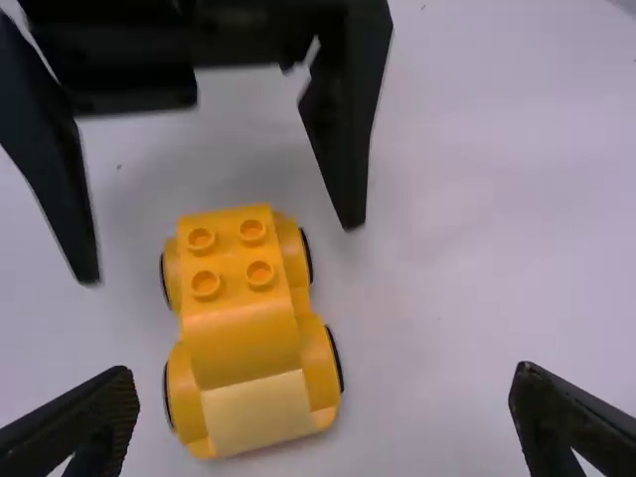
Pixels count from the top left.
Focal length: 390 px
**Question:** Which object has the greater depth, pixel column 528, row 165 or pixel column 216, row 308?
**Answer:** pixel column 528, row 165

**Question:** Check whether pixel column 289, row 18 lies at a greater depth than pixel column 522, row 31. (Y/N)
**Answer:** N

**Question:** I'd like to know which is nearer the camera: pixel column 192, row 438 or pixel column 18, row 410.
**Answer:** pixel column 192, row 438

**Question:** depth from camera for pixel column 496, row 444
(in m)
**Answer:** approximately 0.148 meters

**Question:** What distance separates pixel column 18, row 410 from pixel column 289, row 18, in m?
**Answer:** approximately 0.179 meters

